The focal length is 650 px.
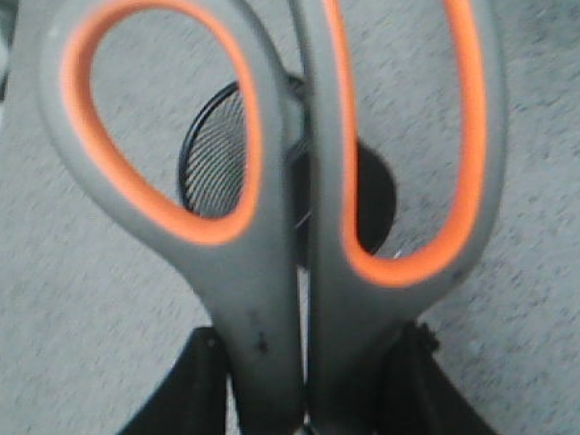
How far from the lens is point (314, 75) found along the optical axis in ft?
0.328

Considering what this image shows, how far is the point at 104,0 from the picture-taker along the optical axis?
0.099 meters

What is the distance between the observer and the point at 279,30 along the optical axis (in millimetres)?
449

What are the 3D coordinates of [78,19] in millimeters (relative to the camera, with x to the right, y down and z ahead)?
(-32, -30, 99)

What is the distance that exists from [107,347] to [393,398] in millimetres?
382

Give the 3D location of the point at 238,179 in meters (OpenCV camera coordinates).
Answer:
(-0.026, -0.020, 0.331)

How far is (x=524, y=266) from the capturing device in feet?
1.105

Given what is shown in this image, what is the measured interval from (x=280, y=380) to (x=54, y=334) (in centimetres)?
40.0

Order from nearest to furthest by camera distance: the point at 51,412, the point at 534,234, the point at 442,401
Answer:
the point at 442,401
the point at 534,234
the point at 51,412

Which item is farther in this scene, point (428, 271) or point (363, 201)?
point (363, 201)

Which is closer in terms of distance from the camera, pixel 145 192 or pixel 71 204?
pixel 145 192

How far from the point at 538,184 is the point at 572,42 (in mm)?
83

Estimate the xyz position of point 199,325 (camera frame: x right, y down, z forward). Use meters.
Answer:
(-0.058, 0.069, 0.419)

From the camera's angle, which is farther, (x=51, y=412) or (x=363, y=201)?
(x=51, y=412)

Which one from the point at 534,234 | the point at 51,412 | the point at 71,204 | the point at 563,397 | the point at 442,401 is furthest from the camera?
the point at 71,204

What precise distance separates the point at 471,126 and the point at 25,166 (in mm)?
489

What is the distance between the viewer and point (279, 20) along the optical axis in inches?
17.76

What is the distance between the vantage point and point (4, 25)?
24.14 inches

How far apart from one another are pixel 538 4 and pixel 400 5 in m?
0.085

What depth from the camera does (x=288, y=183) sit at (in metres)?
0.107

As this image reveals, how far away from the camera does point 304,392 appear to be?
115 millimetres

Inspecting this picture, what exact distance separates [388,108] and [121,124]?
0.700 feet

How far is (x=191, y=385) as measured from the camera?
0.300ft
